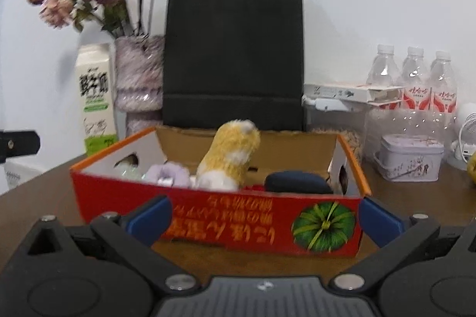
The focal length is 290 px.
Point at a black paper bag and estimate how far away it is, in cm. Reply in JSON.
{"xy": [235, 53], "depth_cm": 45.7}
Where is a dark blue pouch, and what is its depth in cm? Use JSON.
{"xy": [298, 181], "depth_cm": 28.6}
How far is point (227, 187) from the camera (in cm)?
29.8
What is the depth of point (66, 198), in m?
0.34
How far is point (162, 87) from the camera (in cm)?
51.3
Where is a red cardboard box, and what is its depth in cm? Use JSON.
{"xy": [223, 222], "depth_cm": 25.8}
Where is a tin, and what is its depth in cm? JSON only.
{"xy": [410, 160], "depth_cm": 41.6}
